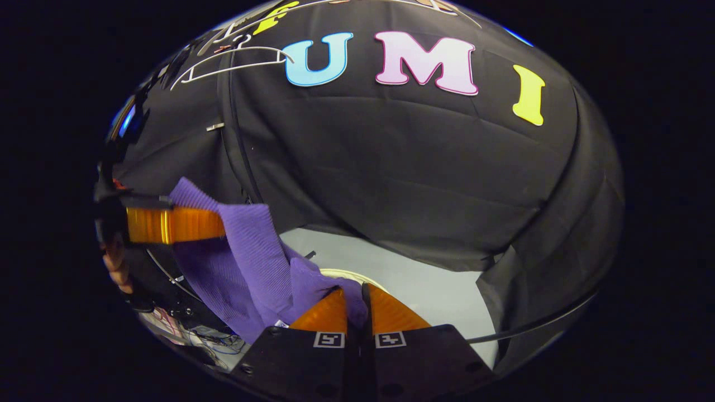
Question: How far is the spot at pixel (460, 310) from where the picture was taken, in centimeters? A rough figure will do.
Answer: Somewhere near 58 cm.

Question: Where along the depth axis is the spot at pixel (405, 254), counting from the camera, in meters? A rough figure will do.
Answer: About 0.88 m.

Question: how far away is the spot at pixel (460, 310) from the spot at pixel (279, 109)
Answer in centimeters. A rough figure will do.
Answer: It comes to 132 cm.

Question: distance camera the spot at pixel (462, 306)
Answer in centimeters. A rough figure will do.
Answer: Roughly 60 cm.

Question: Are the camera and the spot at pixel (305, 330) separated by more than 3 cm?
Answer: Yep.

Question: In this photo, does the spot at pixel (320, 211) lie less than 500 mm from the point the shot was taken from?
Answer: Nope.

